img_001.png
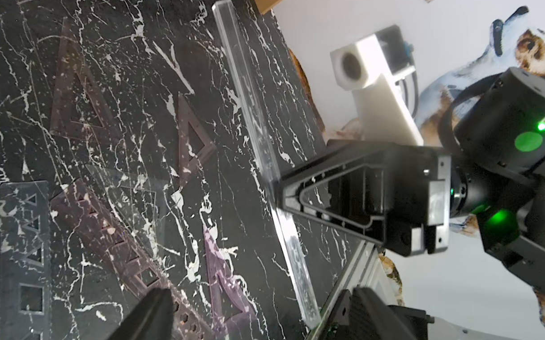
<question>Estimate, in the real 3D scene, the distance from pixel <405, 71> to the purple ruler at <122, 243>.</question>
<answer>approximately 11.2 in</answer>
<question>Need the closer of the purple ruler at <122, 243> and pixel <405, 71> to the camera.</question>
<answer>pixel <405, 71></answer>
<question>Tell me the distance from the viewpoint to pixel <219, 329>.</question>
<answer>approximately 13.9 in</answer>
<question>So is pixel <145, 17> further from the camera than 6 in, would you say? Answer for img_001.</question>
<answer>yes</answer>
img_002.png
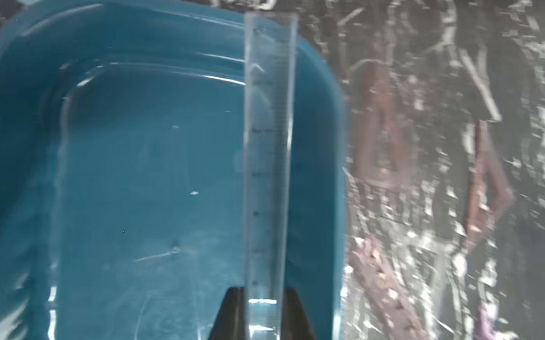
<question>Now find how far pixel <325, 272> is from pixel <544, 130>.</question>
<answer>approximately 13.0 in</answer>
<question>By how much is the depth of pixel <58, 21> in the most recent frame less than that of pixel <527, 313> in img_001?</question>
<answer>20.1 in</answer>
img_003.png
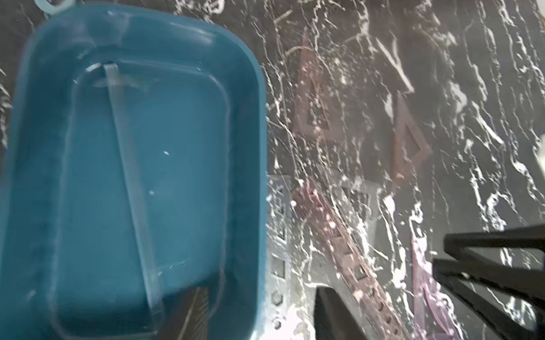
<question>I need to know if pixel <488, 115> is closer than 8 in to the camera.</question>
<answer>no</answer>
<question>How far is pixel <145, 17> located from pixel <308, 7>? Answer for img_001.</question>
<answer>approximately 16.4 in</answer>
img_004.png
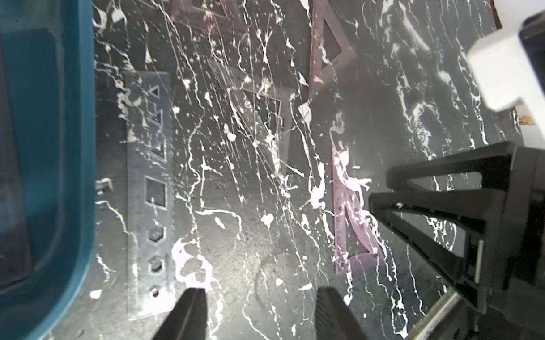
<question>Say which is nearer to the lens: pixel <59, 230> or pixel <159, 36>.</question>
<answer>pixel <59, 230></answer>
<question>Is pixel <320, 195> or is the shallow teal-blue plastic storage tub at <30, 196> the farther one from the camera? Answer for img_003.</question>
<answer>pixel <320, 195></answer>
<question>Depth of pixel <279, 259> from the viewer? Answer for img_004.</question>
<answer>approximately 10.6 in</answer>
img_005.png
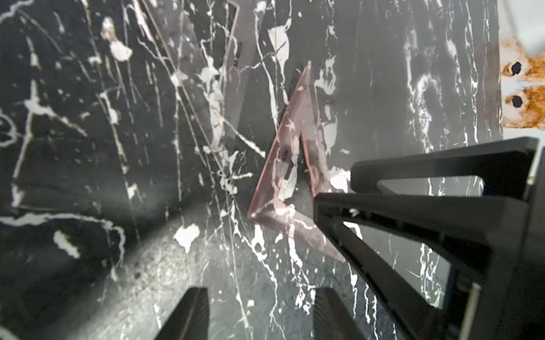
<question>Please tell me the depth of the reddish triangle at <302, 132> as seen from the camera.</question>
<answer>approximately 6.7 in</answer>
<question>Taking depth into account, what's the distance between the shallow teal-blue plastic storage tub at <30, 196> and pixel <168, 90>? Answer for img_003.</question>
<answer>approximately 5.0 in</answer>
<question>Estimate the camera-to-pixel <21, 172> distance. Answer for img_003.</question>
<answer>approximately 7.4 in</answer>
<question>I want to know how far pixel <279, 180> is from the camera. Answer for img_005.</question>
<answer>approximately 6.4 in</answer>
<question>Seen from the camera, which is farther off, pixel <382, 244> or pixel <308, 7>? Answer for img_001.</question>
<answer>pixel <308, 7></answer>
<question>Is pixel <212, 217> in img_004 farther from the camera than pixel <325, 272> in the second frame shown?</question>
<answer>yes</answer>
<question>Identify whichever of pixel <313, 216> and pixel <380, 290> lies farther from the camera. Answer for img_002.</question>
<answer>pixel <380, 290></answer>
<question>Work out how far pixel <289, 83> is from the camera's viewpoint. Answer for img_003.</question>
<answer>approximately 12.6 in</answer>
